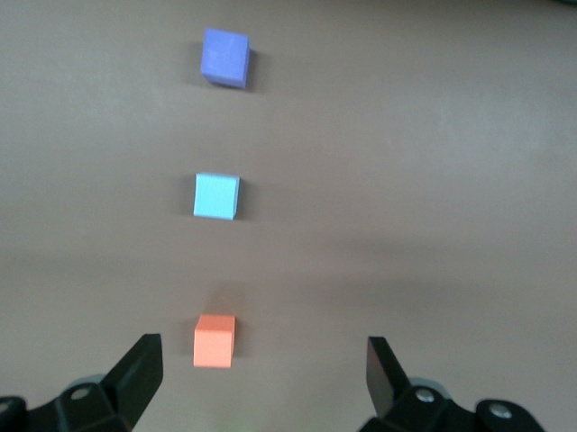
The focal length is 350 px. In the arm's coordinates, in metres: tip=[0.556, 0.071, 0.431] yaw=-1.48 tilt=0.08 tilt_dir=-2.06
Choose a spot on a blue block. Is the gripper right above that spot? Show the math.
Blue block: at (225, 49)
Spot straight below the gripper: (265, 212)
Gap right in the picture: about -0.050 m
Gap up in the picture: about 0.243 m
Picture right, in the arm's axes = (cos(yaw), sin(yaw)) = (cos(-1.48), sin(-1.48)) = (0.091, -0.996)
Picture up, in the arm's axes = (-sin(yaw), cos(yaw)) = (0.996, 0.091)
Move = gap right * picture right + gap up * picture up = -0.050 * (0.091, -0.996) + 0.243 * (0.996, 0.091) = (0.237, 0.072) m
Target = tip + move = (0.556, 0.071) + (0.237, 0.072) = (0.793, 0.143) m
Distance to move = sqrt(0.237^2 + 0.072^2) = 0.248 m
Lined up (within 0.02 m)? 0.248 >= 0.02, so no
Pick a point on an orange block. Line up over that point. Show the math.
Orange block: at (215, 328)
Spot straight below the gripper: (265, 212)
Gap right in the picture: about -0.086 m
Gap up in the picture: about -0.186 m
Picture right, in the arm's axes = (cos(yaw), sin(yaw)) = (cos(-1.48), sin(-1.48)) = (0.091, -0.996)
Picture up, in the arm's axes = (-sin(yaw), cos(yaw)) = (0.996, 0.091)
Move = gap right * picture right + gap up * picture up = -0.086 * (0.091, -0.996) + (-0.186) * (0.996, 0.091) = (-0.193, 0.069) m
Target = tip + move = (0.556, 0.071) + (-0.193, 0.069) = (0.363, 0.140) m
Distance to move = sqrt((-0.193)^2 + 0.069^2) = 0.205 m
Already lined up (within 0.02 m)? 0.205 >= 0.02, so no
